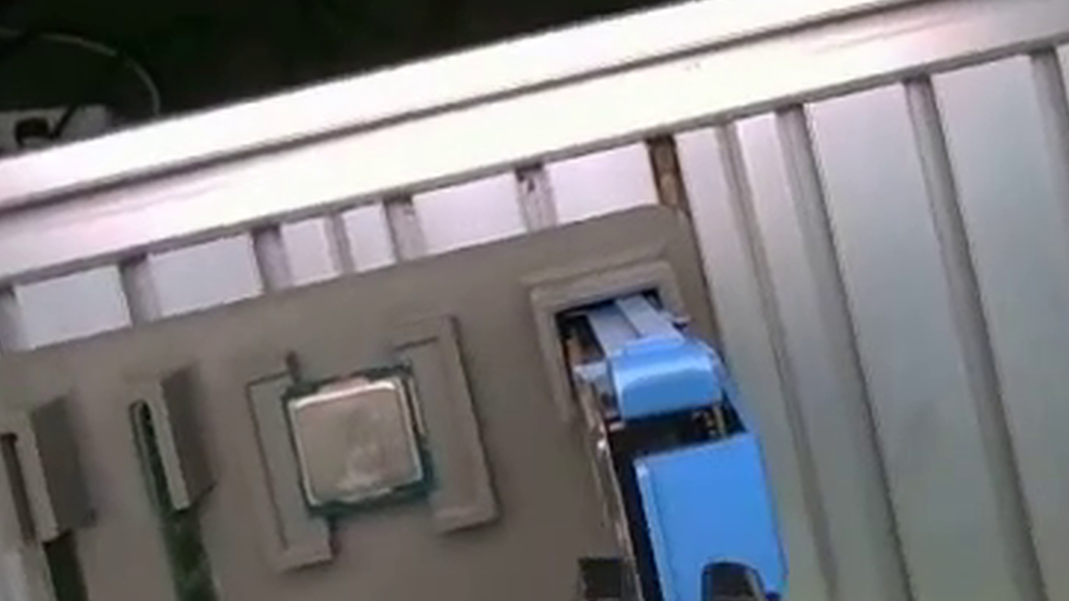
How wide must the gripper open to fit around the square silver processor chip at (354,422)? A rough figure will do. Spell it out.

three centimetres

Find the distance between the square silver processor chip at (354,422) and the camera. A rough figure will do. Spell it out.

thirty-two centimetres

